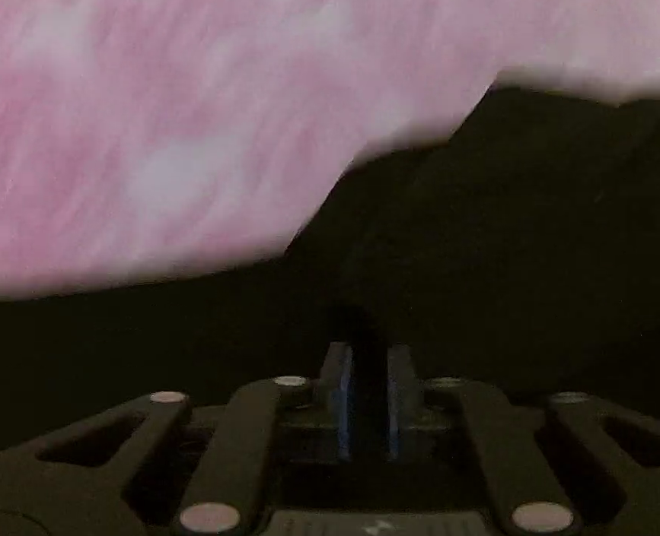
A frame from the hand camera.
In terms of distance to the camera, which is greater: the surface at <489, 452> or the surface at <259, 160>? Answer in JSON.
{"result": "surface at <259, 160>"}
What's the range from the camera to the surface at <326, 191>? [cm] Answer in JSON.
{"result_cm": 28.2}
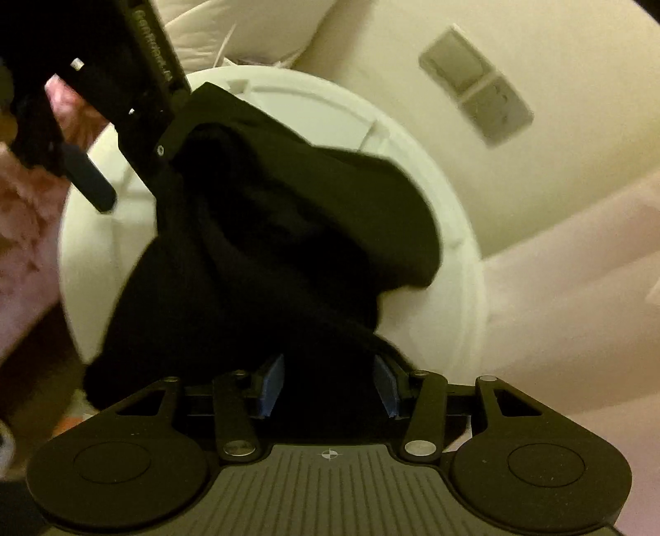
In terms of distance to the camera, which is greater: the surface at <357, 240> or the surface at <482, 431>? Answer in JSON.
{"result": "surface at <357, 240>"}
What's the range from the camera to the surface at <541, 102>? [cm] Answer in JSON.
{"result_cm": 28.1}
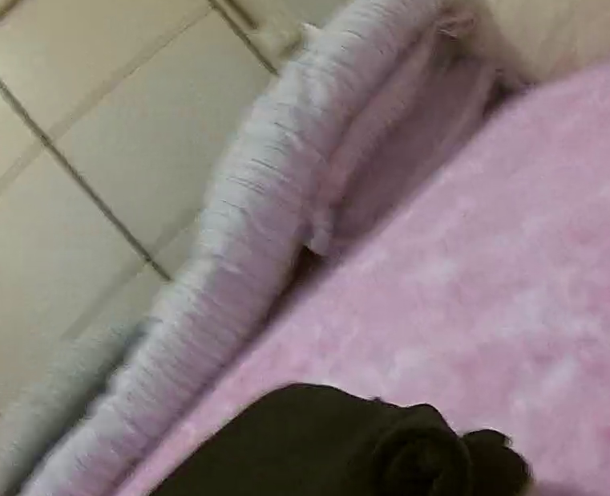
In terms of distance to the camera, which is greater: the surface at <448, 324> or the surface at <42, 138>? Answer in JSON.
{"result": "surface at <42, 138>"}
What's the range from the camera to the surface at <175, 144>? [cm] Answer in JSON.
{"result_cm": 231.5}
